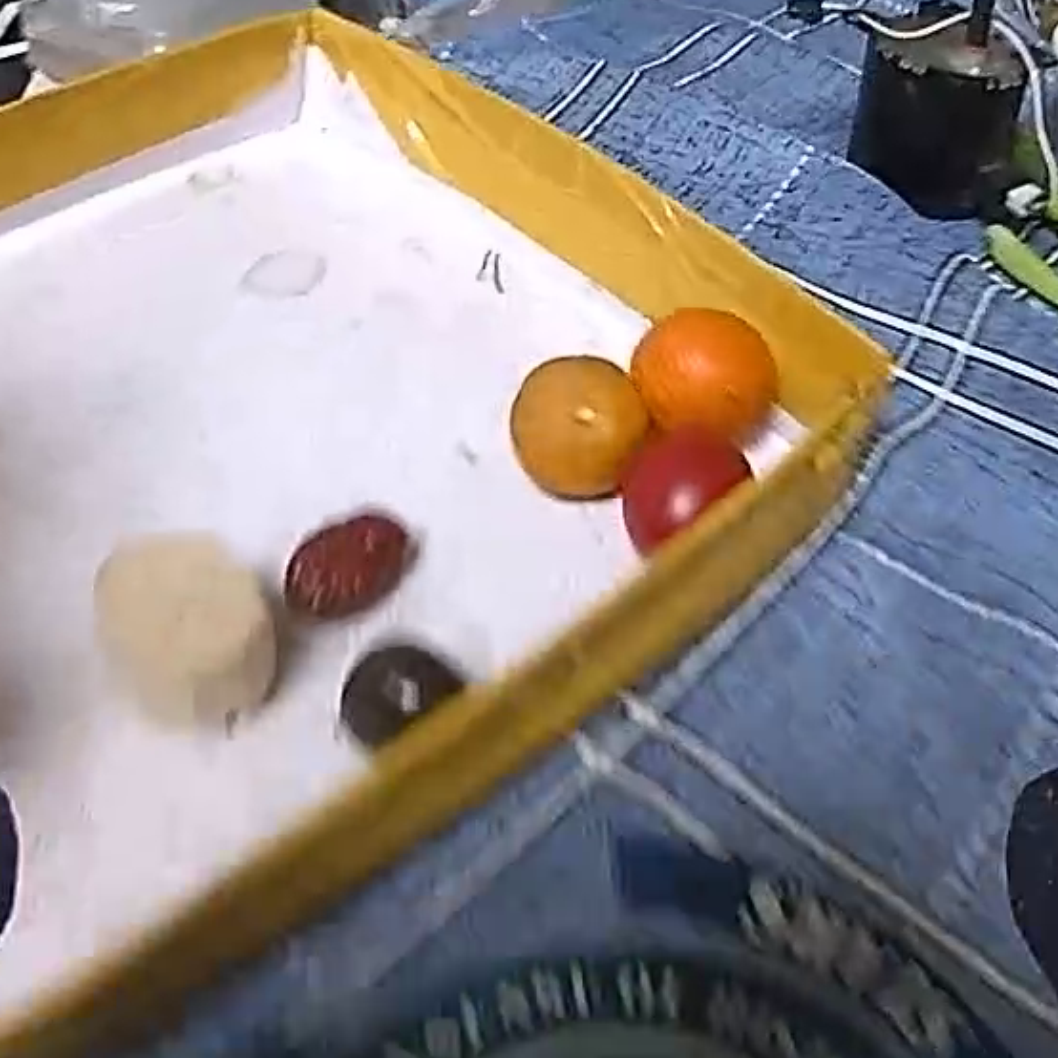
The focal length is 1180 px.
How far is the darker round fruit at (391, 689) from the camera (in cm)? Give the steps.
Real size ≈ 2.3 cm
Edges: (341, 725), (440, 655)
Size in pixels = √((440 - 341)² + (725 - 655)²) = 121 px
Depth = focal length · real size / size in pixels = 1180 · 2.3 / 121 = 22.4 cm
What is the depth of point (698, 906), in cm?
20.4
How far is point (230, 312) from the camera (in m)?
0.31
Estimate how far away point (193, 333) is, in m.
0.31
